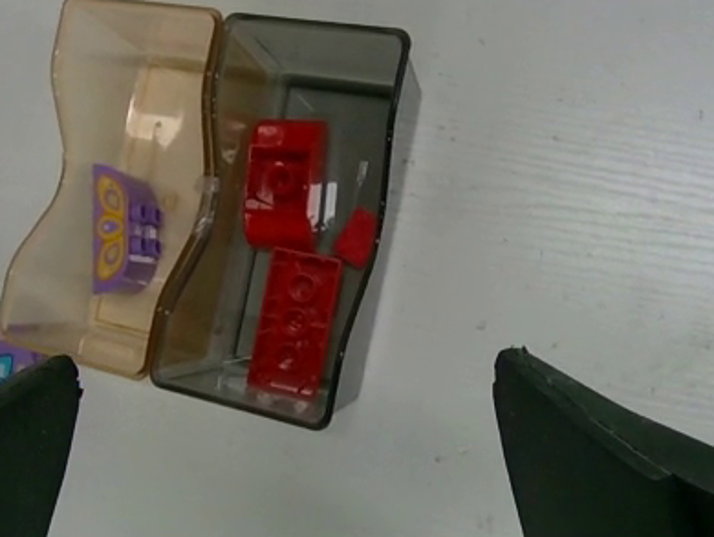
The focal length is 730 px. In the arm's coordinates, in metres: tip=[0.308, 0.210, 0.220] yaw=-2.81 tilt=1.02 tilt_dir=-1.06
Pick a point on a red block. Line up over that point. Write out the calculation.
Red block: pixel (356, 241)
Spot straight below the gripper: (420, 364)
Error right in the picture ≈ -0.025 m
Error up in the picture ≈ 0.057 m
Picture right, in the arm's axes = (cos(yaw), sin(yaw)) = (cos(-2.81), sin(-2.81)) = (-0.946, -0.326)
Picture up, in the arm's axes = (-sin(yaw), cos(yaw)) = (0.326, -0.946)
Move = error right · picture right + error up · picture up = -0.025 · (-0.946, -0.326) + 0.057 · (0.326, -0.946) = (0.042, -0.046) m
Target = tip + move = (0.308, 0.210) + (0.042, -0.046) = (0.350, 0.164) m
Distance to move = √(0.042² + (-0.046)²) = 0.062 m
Lined up already (within 0.02 m)? 0.062 ≥ 0.02, so no
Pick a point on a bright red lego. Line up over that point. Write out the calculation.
Bright red lego: pixel (302, 283)
Spot straight below the gripper: (420, 364)
Error right in the picture ≈ -0.047 m
Error up in the picture ≈ 0.037 m
Picture right, in the arm's axes = (cos(yaw), sin(yaw)) = (cos(-2.81), sin(-2.81)) = (-0.946, -0.326)
Picture up, in the arm's axes = (-sin(yaw), cos(yaw)) = (0.326, -0.946)
Move = error right · picture right + error up · picture up = -0.047 · (-0.946, -0.326) + 0.037 · (0.326, -0.946) = (0.057, -0.020) m
Target = tip + move = (0.308, 0.210) + (0.057, -0.020) = (0.365, 0.190) m
Distance to move = √(0.057² + (-0.020)²) = 0.060 m
Lined up already (within 0.02 m)? 0.060 ≥ 0.02, so no
